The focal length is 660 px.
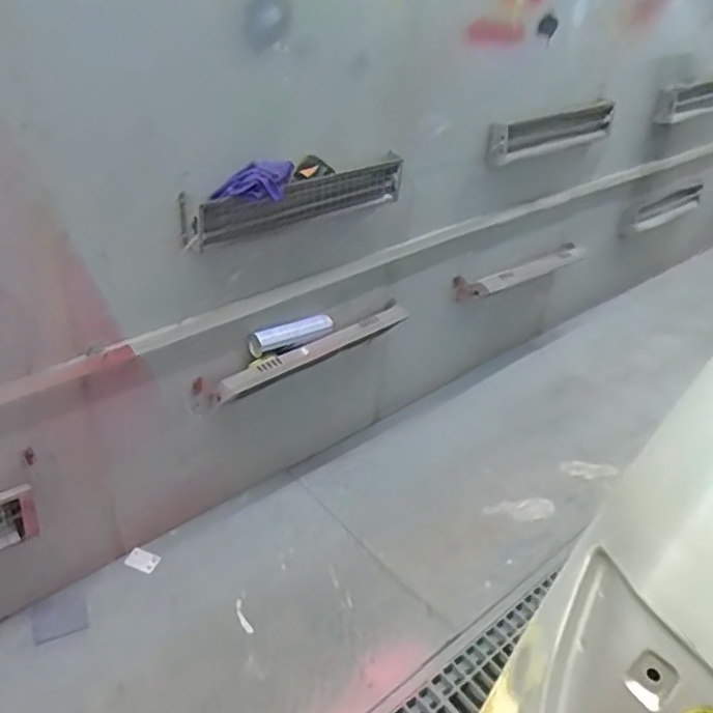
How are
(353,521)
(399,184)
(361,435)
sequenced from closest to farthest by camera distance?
(399,184) < (353,521) < (361,435)

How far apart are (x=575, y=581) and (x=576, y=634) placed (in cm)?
3.5

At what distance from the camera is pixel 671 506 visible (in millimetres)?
405

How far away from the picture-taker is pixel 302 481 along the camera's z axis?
212.1 centimetres

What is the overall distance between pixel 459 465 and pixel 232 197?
1.24m

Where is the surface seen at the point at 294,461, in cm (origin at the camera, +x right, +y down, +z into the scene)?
(-20.7, 35.4, 221.8)

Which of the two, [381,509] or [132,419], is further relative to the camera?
[381,509]

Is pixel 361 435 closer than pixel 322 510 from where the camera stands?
No

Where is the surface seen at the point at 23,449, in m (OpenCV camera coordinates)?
(-0.778, 0.217, 1.541)

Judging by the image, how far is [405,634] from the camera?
1.70m

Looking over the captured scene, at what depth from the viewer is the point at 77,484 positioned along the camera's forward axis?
5.605ft

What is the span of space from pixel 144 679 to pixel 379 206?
134.9 cm

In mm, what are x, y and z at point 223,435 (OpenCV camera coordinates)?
(-387, 230, 1916)

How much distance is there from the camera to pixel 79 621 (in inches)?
66.83

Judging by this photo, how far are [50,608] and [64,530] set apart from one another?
0.20m

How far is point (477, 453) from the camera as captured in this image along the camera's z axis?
2301 millimetres

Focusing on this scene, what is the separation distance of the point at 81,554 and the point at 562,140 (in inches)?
76.93

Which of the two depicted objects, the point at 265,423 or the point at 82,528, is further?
the point at 265,423

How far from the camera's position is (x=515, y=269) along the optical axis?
91.68 inches

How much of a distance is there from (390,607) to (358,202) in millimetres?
1091

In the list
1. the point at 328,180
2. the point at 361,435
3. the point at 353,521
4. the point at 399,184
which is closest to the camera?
the point at 328,180

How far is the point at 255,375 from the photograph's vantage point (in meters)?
1.78

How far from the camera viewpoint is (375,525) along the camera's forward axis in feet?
6.63
